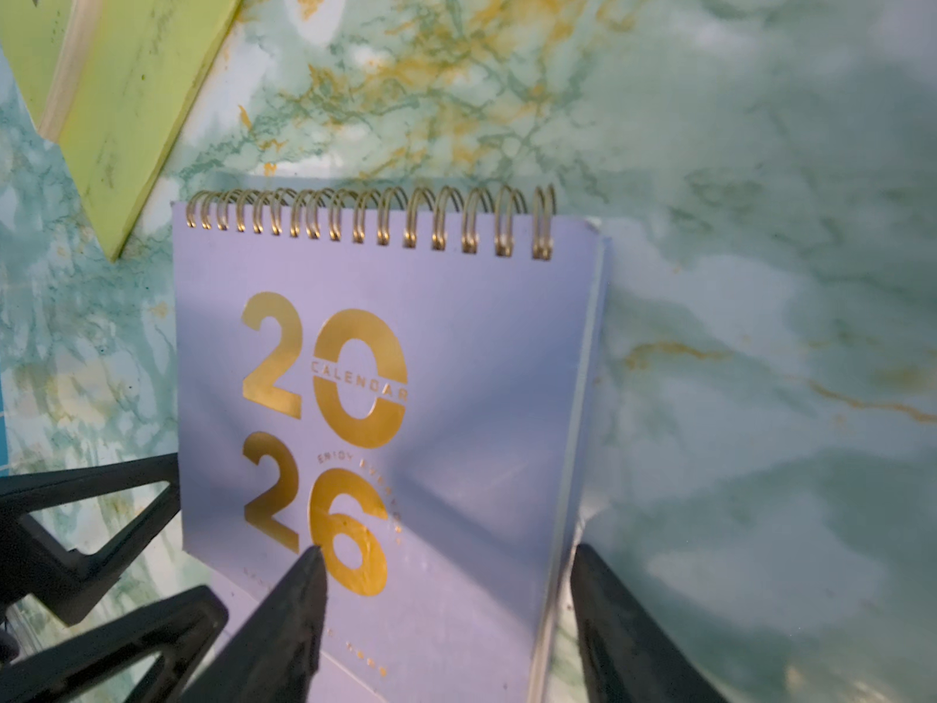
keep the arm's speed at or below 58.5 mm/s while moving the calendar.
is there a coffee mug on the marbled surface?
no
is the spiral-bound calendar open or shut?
shut
The spot at (x=116, y=92) on the left side of the tool? Return a boolean.
true
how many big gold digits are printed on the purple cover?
four
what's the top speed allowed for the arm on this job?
58.5 mm/s
